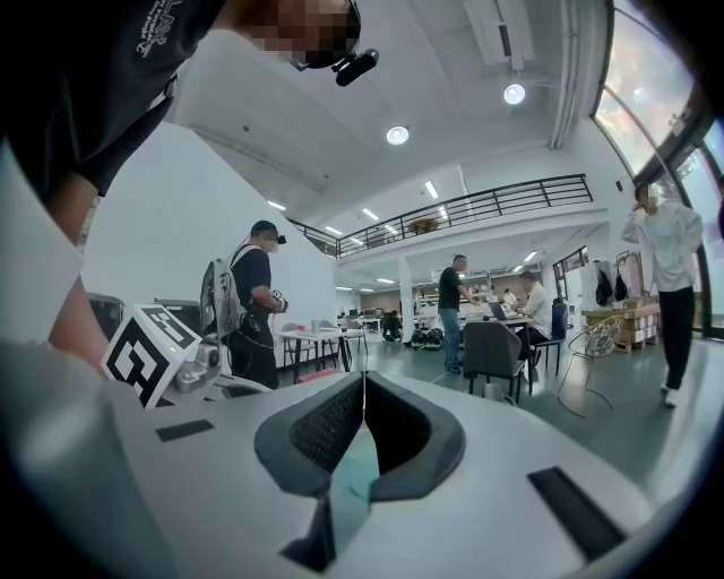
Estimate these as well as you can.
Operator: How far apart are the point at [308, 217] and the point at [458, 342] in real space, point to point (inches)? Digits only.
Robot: 252.3
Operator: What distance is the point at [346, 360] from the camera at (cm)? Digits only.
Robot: 174.1
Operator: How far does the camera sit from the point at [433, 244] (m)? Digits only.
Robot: 3.888
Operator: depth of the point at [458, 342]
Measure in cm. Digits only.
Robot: 221.9
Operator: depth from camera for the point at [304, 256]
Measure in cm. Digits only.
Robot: 309.0
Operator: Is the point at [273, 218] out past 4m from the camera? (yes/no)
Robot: No
